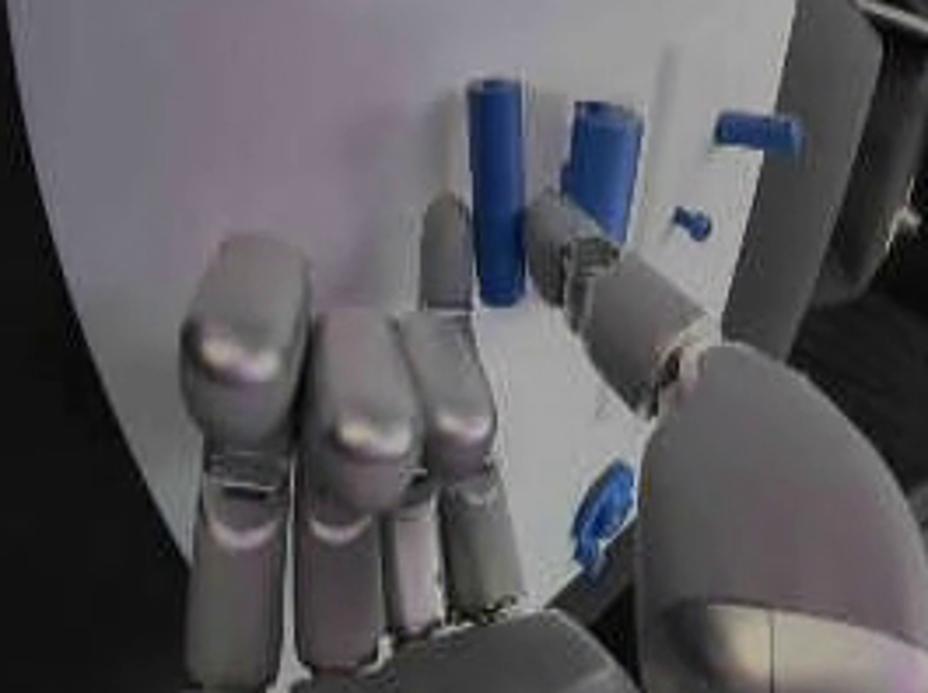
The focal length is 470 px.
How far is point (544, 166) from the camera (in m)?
0.17
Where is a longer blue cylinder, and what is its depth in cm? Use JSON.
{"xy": [502, 190], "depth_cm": 12.6}
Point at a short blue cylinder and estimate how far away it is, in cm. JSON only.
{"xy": [604, 159], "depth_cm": 15.0}
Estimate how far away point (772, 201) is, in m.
0.37
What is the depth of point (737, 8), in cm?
21.7
